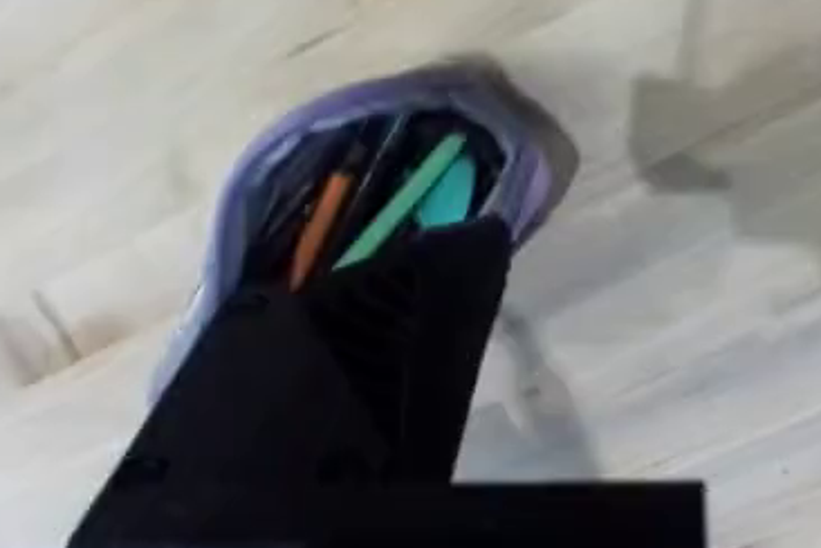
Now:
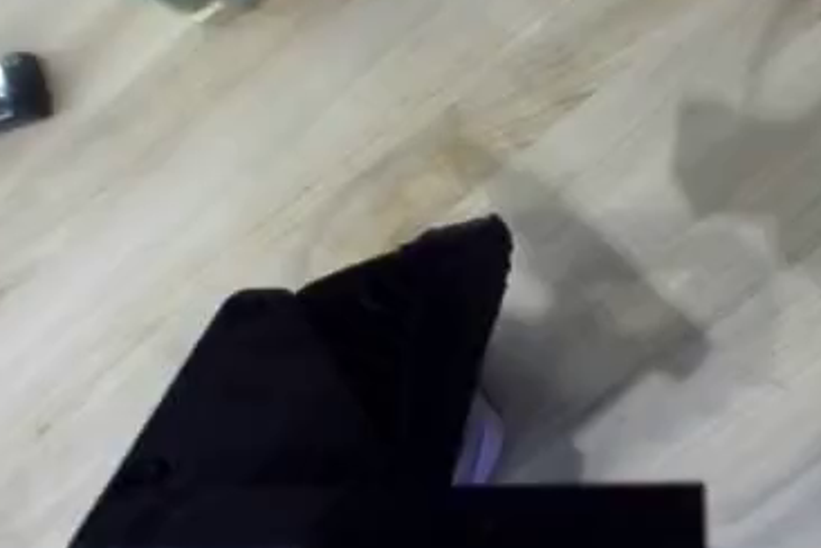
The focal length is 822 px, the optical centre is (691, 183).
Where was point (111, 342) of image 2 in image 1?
[102, 1]
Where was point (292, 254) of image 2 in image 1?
out of view
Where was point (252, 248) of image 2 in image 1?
out of view
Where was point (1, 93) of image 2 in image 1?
out of view
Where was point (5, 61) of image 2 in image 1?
out of view
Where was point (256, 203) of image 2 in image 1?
out of view
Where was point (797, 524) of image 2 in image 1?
out of view
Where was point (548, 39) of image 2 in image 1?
out of view
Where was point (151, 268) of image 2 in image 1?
out of view
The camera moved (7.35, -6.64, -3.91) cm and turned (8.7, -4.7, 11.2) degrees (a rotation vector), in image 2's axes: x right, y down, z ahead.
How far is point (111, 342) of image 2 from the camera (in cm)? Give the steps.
Same point in image 1: (102, 1)
Lens distortion: small
Corrected for the turn = (102, 1) rotated by (-8.7, 4.7, -11.2) degrees = (194, 237)
Parallax in y = 237 - 342 = -105 px
Pixels from centre = 237 - 183 = 54 px
Depth = (focal length * move down - pixels from centre * move ahead) / parallax = (822 * (-6.64) - 54 * (-3.91)) / (-105) = (-5458.08 - (-211.14)) / (-105) = -5246.94 / (-105) = 50.0 cm
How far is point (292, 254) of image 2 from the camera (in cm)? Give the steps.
Same point in image 1: out of view, so can't triangulate
Estimated depth ≈ 47.2 cm
